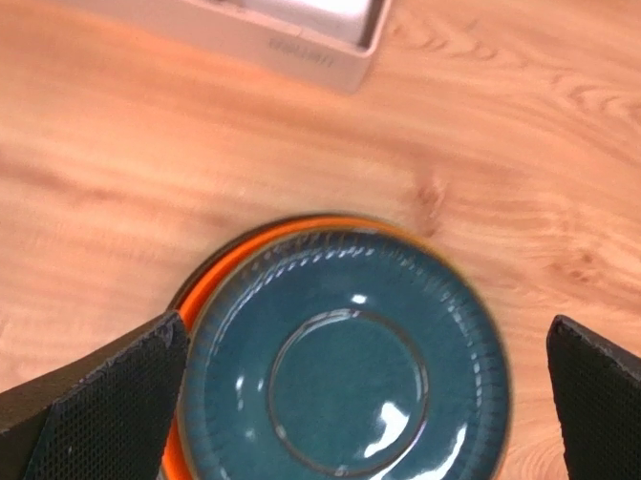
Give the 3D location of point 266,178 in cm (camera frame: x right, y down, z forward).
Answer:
(-2.6, -3.0, 30.8)

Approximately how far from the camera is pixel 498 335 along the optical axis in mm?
278

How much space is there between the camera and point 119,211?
29.5cm

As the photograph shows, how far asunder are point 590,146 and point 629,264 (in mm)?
69

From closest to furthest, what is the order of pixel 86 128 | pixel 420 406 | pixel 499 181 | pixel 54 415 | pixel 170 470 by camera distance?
1. pixel 54 415
2. pixel 170 470
3. pixel 420 406
4. pixel 86 128
5. pixel 499 181

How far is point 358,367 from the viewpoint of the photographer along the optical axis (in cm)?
26.6

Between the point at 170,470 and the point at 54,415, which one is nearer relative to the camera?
the point at 54,415

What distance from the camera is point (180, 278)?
292mm

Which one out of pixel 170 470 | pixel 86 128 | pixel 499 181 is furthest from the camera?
pixel 499 181

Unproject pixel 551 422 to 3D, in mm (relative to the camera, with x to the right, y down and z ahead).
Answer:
(116, 91, 300)

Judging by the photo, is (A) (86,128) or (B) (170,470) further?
(A) (86,128)

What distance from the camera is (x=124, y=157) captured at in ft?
0.987

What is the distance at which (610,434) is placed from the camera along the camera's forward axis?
0.105 m

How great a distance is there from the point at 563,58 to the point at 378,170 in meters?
0.133

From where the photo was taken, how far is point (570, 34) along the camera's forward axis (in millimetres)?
352

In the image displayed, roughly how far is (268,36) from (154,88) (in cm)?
6.4

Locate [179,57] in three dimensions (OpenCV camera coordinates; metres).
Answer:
(-0.069, -0.091, 0.315)

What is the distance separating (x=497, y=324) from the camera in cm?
30.7

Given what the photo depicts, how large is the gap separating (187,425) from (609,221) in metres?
0.241

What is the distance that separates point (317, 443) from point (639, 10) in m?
0.317

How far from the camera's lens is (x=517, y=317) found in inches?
12.18

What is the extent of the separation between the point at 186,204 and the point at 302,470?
13.3 centimetres

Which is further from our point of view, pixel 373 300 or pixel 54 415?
pixel 373 300
